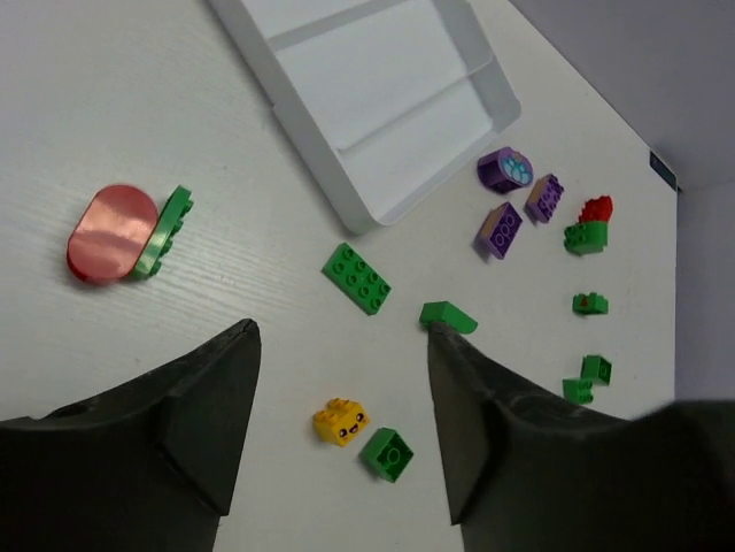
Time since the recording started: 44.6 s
1. Which of these is closer to the viewer: the green brick at x=387, y=453 or pixel x=504, y=381? Use a full sentence.
Of the green brick at x=387, y=453 and pixel x=504, y=381, the shallower in depth is pixel x=504, y=381.
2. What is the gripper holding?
Nothing.
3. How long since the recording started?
44.6 s
4. The green brick at x=387, y=453 is how far from the small yellow brick at x=342, y=421 in mm? Use a full sentence.
The segment joining the small yellow brick at x=342, y=421 and the green brick at x=387, y=453 has a length of 61 mm.
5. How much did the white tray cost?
Can't tell from the photo.
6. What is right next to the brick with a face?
A green brick.
